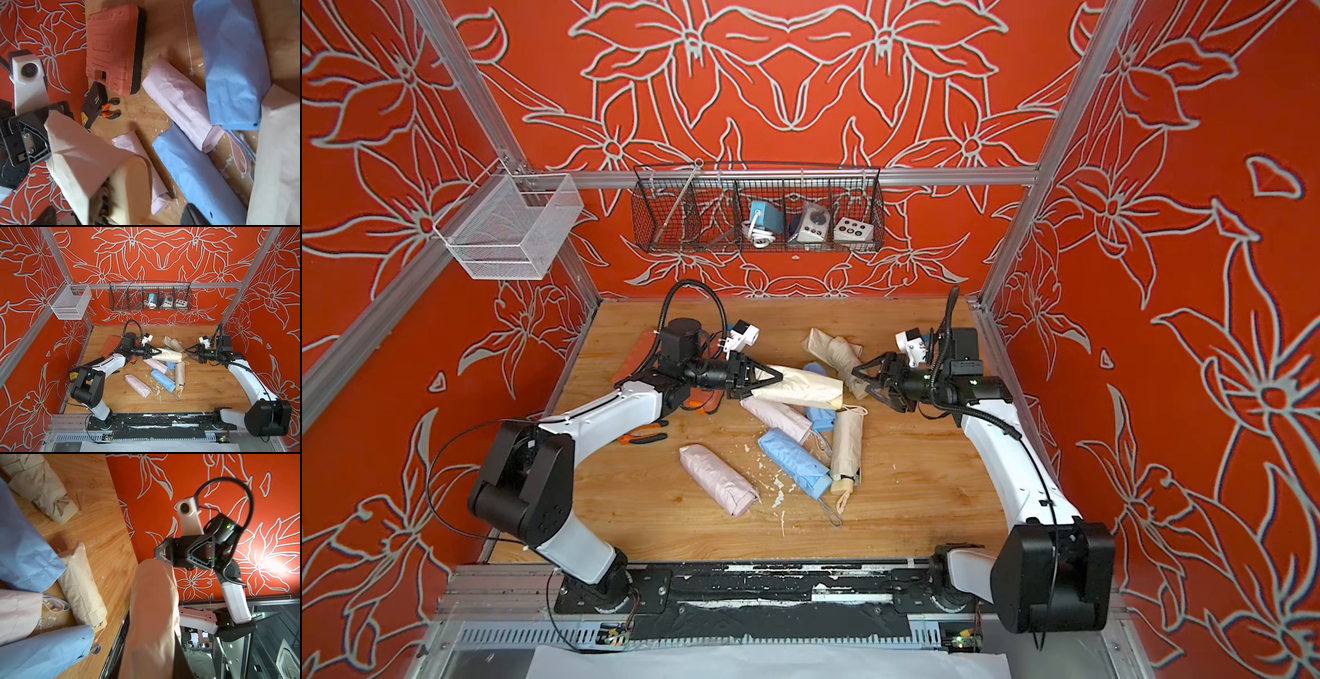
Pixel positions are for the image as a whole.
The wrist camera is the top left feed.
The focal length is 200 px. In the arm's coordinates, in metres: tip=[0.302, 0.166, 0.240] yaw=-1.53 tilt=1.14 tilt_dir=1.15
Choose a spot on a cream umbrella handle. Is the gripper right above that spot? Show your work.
Cream umbrella handle: pixel (131, 190)
Spot straight below the gripper: (297, 161)
Error right in the picture: about -0.031 m
Error up in the picture: about -0.007 m
Picture right, in the arm's axes = (cos(yaw), sin(yaw)) = (cos(-1.53), sin(-1.53)) = (0.041, -0.999)
Picture up, in the arm's axes = (-sin(yaw), cos(yaw)) = (0.999, 0.041)
Move = error right * picture right + error up * picture up = -0.031 * (0.041, -0.999) + (-0.007) * (0.999, 0.041) = (-0.008, 0.031) m
Goal = tip + move = (0.302, 0.166) + (-0.008, 0.031) = (0.294, 0.197) m
Length of the move = sqrt((-0.008)^2 + 0.031^2) = 0.032 m
Lined up (within 0.02 m)? 0.032 >= 0.02, so no
